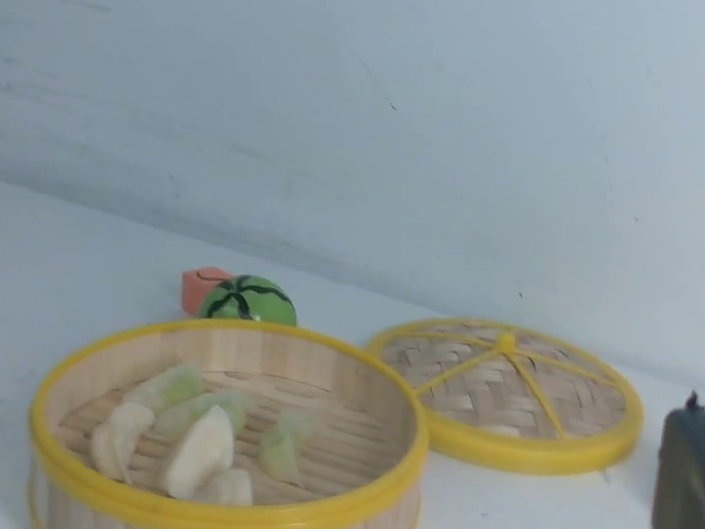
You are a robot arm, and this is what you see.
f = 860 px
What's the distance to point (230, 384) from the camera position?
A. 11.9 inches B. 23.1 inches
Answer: B
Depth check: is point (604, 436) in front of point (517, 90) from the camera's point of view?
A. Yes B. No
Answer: A
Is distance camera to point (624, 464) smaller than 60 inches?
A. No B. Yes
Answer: B
